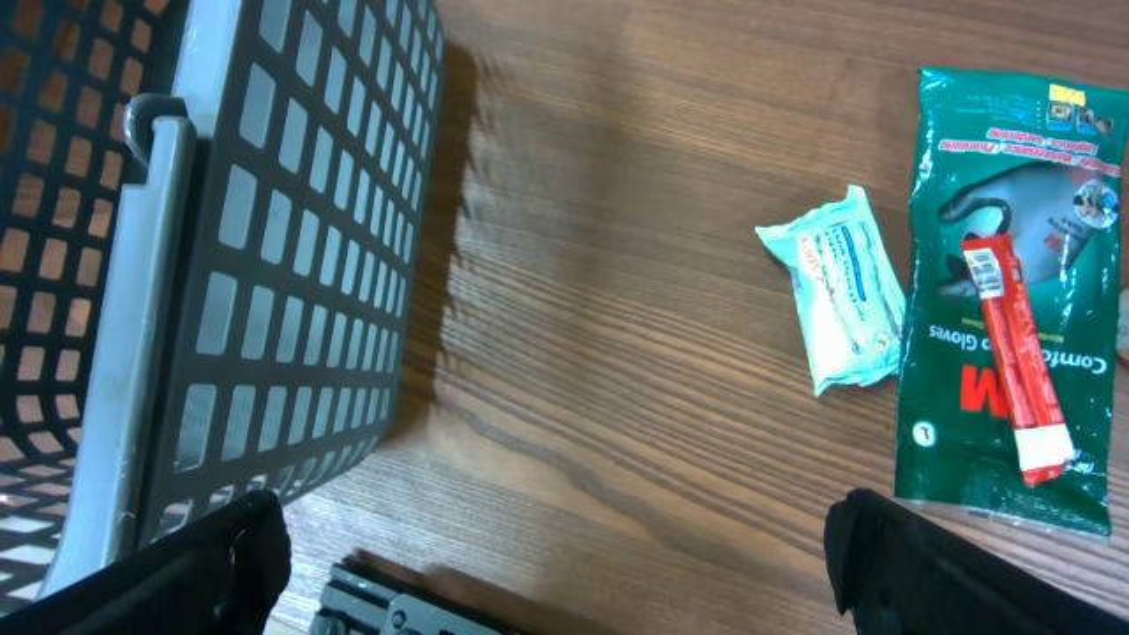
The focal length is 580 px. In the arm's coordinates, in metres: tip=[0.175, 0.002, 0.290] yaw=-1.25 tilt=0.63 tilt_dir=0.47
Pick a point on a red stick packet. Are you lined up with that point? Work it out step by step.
Red stick packet: pixel (1045, 443)
Spot straight below the gripper: (610, 440)
Error right in the image: about 0.264 m
Error up in the image: about 0.002 m
Image right, in the arm's axes = (cos(yaw), sin(yaw)) = (cos(-1.25), sin(-1.25)) = (0.315, -0.949)
Image up, in the arm's axes = (-sin(yaw), cos(yaw)) = (0.949, 0.315)
Move = error right * image right + error up * image up = 0.264 * (0.315, -0.949) + 0.002 * (0.949, 0.315) = (0.085, -0.250) m
Target = tip + move = (0.175, 0.002) + (0.085, -0.250) = (0.260, -0.248) m
Distance to move = sqrt(0.085^2 + (-0.250)^2) = 0.264 m
Lined up (within 0.02 m)? 0.264 >= 0.02, so no
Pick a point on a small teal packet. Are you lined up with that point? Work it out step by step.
Small teal packet: pixel (829, 249)
Spot straight below the gripper: (610, 440)
Error right in the image: about 0.141 m
Error up in the image: about 0.122 m
Image right, in the arm's axes = (cos(yaw), sin(yaw)) = (cos(-1.25), sin(-1.25)) = (0.315, -0.949)
Image up, in the arm's axes = (-sin(yaw), cos(yaw)) = (0.949, 0.315)
Move = error right * image right + error up * image up = 0.141 * (0.315, -0.949) + 0.122 * (0.949, 0.315) = (0.160, -0.095) m
Target = tip + move = (0.175, 0.002) + (0.160, -0.095) = (0.335, -0.093) m
Distance to move = sqrt(0.160^2 + (-0.095)^2) = 0.186 m
Lined up (within 0.02 m)? 0.186 >= 0.02, so no
